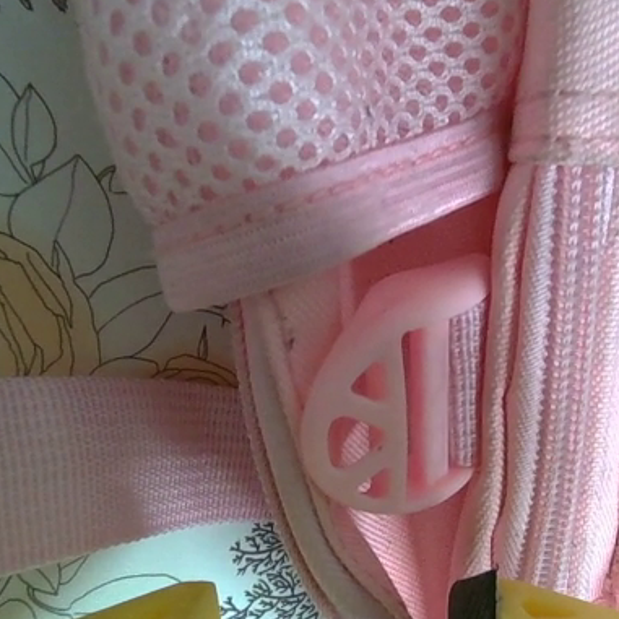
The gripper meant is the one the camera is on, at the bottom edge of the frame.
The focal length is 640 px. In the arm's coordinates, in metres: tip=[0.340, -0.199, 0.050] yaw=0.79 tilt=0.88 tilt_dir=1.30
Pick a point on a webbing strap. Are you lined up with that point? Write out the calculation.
Webbing strap: at (5, 489)
Going straight down, the gripper lands at: (211, 554)
Error right in the image: about -0.035 m
Error up in the image: about 0.019 m
Image right, in the arm's axes = (cos(yaw), sin(yaw)) = (cos(0.79), sin(0.79)) = (0.704, 0.710)
Image up, in the arm's axes = (-sin(yaw), cos(yaw)) = (-0.710, 0.704)
Move = error right * image right + error up * image up = -0.035 * (0.704, 0.710) + 0.019 * (-0.710, 0.704) = (-0.038, -0.011) m
Target = tip + move = (0.340, -0.199) + (-0.038, -0.011) = (0.302, -0.210) m
Length of the move = sqrt((-0.038)^2 + (-0.011)^2) = 0.040 m
Lined up (within 0.02 m)? 0.040 >= 0.02, so no
